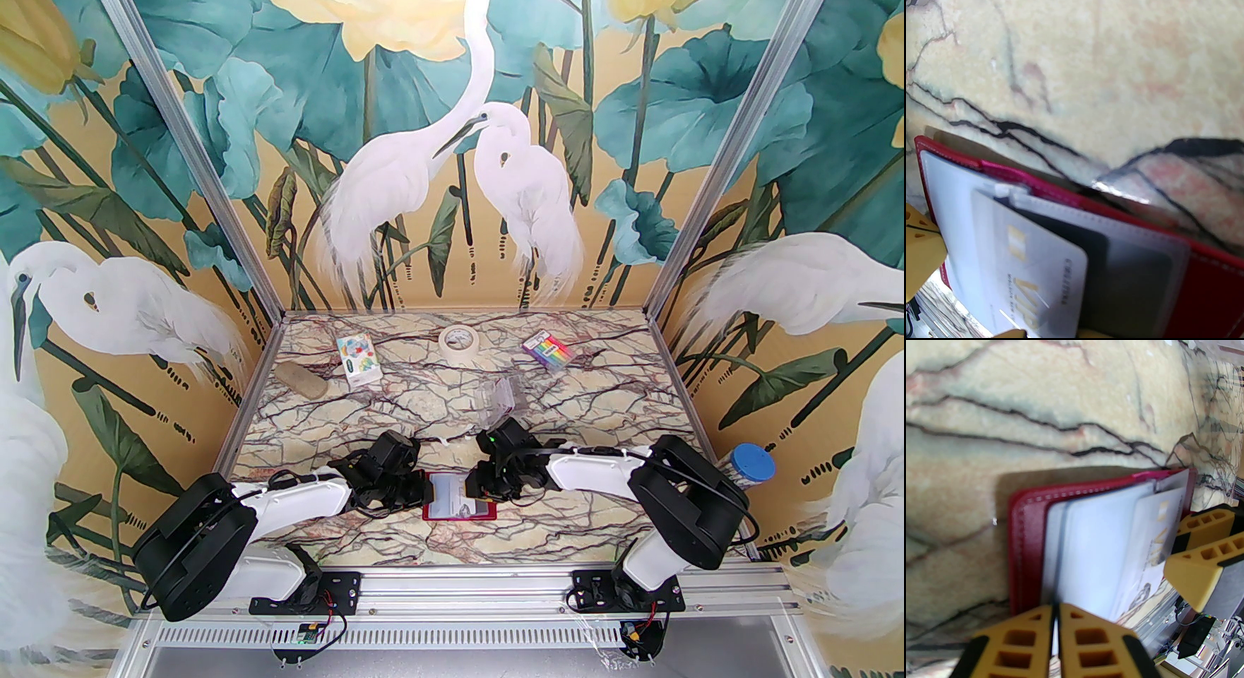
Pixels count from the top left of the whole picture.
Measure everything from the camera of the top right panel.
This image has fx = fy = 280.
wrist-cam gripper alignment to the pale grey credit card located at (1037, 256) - Left 7 mm; up 26 mm.
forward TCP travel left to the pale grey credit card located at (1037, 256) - 6 mm.
